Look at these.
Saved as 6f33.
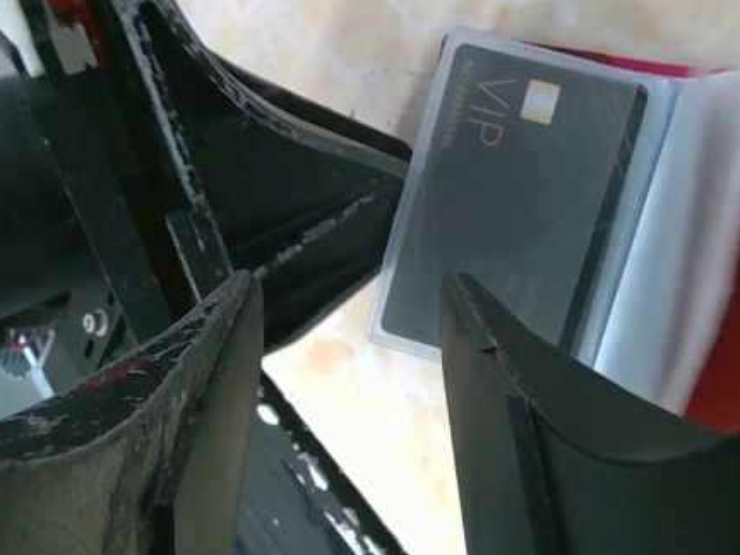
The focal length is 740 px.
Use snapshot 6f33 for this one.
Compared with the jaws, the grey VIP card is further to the right in the image.
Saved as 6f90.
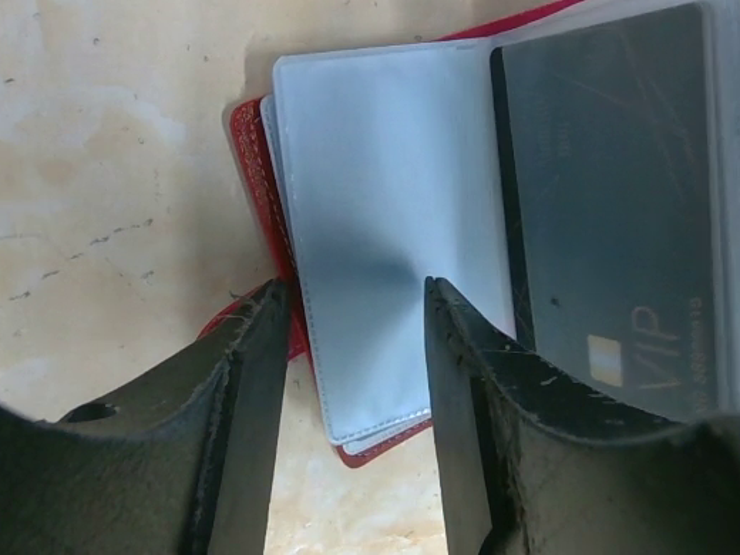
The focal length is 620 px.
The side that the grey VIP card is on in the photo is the right.
